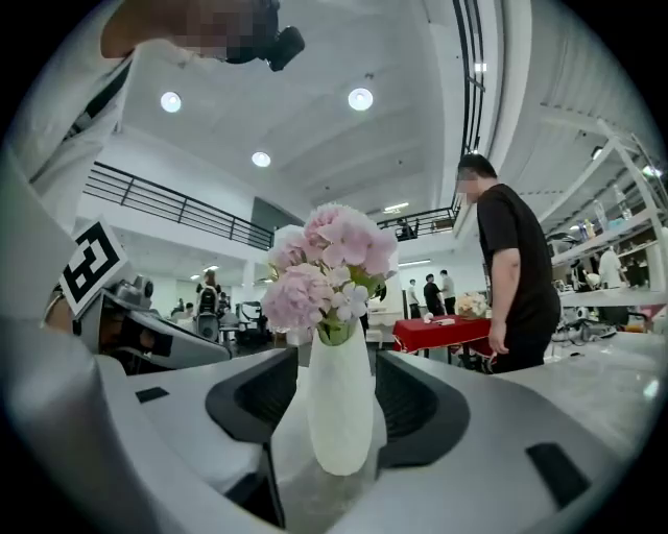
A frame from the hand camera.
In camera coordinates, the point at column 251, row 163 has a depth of 4.5m.
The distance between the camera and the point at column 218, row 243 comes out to 3.7m.
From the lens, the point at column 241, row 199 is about 4.5m away.
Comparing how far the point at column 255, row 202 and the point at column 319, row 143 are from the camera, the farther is the point at column 255, row 202.
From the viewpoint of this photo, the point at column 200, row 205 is 3.4m away.
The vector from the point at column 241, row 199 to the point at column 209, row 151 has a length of 1.9m.
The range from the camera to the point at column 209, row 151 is 3.4m.
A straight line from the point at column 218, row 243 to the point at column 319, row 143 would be 4.4m long.
